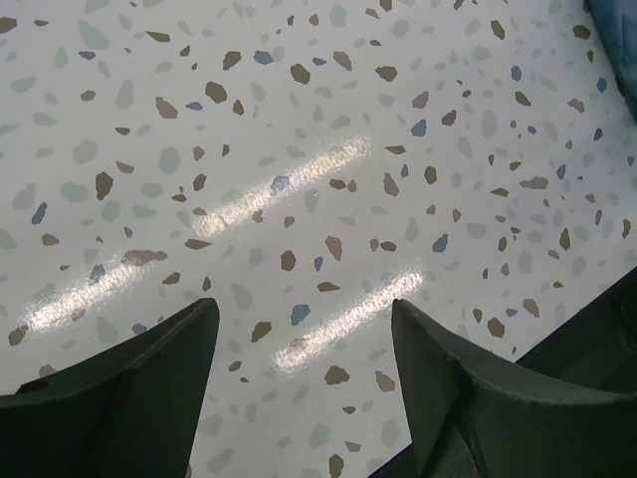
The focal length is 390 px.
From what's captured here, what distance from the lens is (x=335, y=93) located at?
0.327 metres

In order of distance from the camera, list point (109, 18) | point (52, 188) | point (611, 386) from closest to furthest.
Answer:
point (52, 188) → point (109, 18) → point (611, 386)

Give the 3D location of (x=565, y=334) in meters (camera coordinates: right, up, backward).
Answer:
(0.220, -0.084, -0.350)

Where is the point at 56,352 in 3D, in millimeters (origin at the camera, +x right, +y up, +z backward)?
(-185, -76, -264)

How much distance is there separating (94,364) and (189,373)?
0.035m

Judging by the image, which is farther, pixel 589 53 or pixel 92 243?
pixel 589 53

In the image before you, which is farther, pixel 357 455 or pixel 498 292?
pixel 498 292

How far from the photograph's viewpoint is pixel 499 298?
1.118 feet

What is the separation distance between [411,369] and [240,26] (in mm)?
308

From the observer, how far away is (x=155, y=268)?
0.283m

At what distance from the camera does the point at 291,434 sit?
0.292 metres

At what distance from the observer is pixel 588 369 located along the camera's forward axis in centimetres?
34.8

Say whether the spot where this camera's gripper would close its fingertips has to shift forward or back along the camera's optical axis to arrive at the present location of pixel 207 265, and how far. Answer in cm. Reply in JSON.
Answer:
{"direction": "forward", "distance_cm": 14.3}

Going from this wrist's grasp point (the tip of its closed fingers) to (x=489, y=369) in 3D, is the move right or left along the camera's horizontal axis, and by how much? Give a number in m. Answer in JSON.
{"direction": "right", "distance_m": 0.043}

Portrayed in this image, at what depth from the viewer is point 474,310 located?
0.334 m

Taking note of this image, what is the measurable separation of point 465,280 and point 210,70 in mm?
273

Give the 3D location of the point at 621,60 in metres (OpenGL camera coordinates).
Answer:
(0.291, 0.178, -0.376)

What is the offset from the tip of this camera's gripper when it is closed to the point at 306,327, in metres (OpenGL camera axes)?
(-0.007, -0.042, -0.154)

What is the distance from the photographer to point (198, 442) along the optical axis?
278mm

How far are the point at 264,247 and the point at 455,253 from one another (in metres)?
0.164

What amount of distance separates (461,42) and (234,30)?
8.14 inches

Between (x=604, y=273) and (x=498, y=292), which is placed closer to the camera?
(x=498, y=292)

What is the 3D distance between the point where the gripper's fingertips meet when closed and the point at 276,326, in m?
0.157

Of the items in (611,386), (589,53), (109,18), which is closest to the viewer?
(109,18)

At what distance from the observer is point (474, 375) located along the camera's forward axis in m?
0.077

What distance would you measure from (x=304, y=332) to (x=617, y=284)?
1.008ft

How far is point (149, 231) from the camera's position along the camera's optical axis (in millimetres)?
285
